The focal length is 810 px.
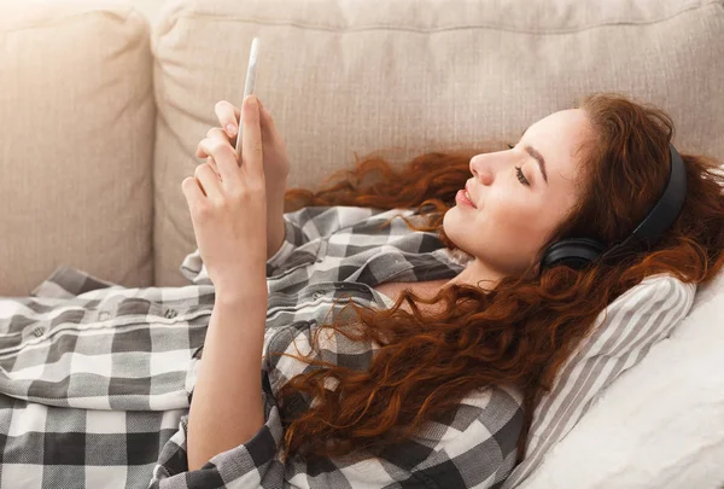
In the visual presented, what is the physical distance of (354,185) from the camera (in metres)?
1.53

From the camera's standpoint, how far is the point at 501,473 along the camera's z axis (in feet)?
3.68

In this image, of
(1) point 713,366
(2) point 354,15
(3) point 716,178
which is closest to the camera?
(1) point 713,366

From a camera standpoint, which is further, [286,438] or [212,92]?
[212,92]

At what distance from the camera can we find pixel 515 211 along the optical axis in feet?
3.94

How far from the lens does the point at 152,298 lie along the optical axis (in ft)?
4.73

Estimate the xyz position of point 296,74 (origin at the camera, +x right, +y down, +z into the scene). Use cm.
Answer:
(-12, -31, 149)

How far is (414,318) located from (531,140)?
337mm

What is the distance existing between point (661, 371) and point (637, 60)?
66cm

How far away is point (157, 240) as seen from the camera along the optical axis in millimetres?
1604

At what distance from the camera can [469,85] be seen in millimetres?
1488

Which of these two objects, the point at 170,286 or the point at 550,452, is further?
the point at 170,286

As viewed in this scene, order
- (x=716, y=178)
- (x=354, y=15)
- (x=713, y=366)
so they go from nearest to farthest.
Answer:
(x=713, y=366), (x=716, y=178), (x=354, y=15)

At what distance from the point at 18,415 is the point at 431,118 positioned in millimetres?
851

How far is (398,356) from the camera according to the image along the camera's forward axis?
3.67 feet

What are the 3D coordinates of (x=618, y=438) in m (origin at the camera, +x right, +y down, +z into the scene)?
(0.33, 0.25, 1.03)

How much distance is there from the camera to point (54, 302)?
1450mm

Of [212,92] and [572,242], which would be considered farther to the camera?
[212,92]

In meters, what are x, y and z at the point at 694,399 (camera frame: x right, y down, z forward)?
(0.41, 0.19, 1.01)

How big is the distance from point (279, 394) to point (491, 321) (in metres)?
0.32

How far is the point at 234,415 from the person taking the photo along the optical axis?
1.07m

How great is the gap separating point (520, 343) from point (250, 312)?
374 mm

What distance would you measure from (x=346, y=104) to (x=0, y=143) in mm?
627
